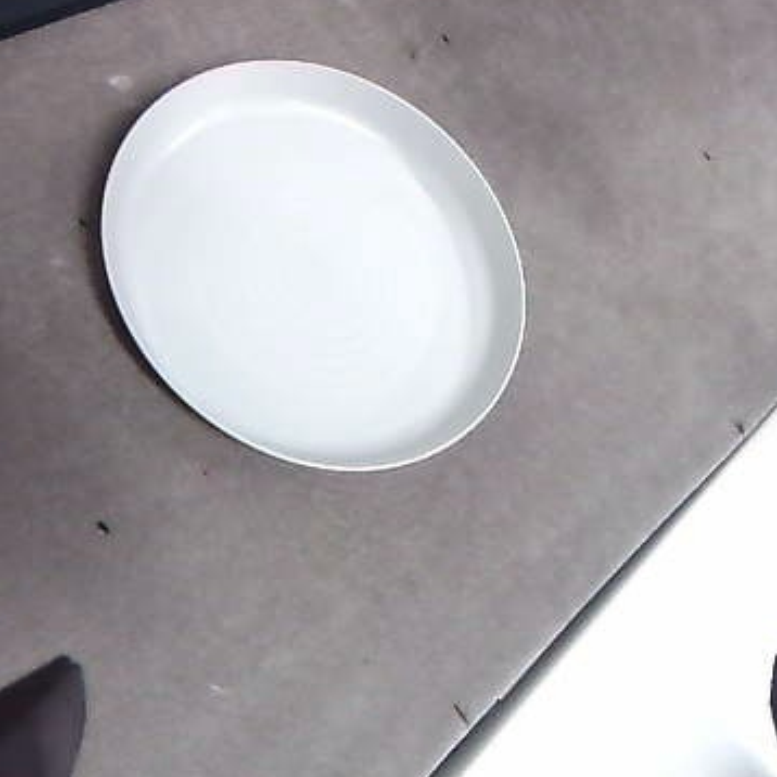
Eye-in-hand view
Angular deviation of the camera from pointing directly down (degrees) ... 31
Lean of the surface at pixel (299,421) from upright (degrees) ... 87
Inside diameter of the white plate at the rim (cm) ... 16.6
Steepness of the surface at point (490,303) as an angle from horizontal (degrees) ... 24
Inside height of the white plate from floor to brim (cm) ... 1.2
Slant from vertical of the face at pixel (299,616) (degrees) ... 90
